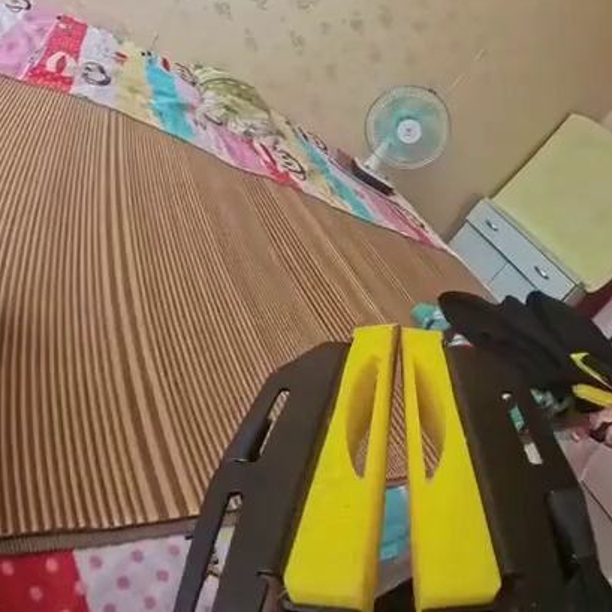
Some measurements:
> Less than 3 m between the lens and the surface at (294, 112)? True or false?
true
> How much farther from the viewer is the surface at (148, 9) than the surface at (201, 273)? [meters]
The surface at (148, 9) is farther by 0.75 m.
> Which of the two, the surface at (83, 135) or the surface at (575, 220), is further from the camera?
The surface at (575, 220) is the farther one.
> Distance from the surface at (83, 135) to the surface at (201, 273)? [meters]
I'd say 0.41 m.
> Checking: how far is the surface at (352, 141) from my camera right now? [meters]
Roughly 2.11 m from the viewpoint.
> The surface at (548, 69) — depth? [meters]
Around 2.15 m.
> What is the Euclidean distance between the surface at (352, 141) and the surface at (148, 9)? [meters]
Around 1.17 m, point to point.
